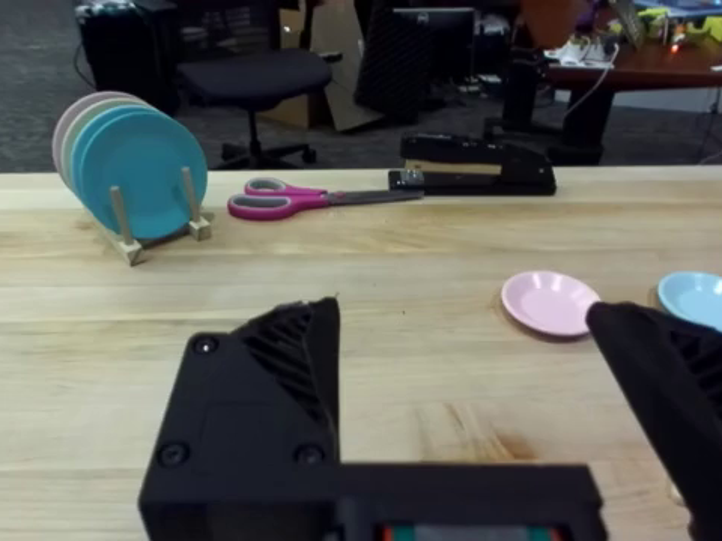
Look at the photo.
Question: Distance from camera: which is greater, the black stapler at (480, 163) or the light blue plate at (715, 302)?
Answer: The black stapler

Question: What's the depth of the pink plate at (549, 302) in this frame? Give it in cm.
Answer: 45.5 cm

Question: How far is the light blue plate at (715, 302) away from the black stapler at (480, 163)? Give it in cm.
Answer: 25.6 cm

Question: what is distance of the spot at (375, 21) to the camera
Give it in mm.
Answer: 2820 mm

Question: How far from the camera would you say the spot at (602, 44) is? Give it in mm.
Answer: 1391 mm

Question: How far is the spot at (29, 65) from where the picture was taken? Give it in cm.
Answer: 411.9 cm

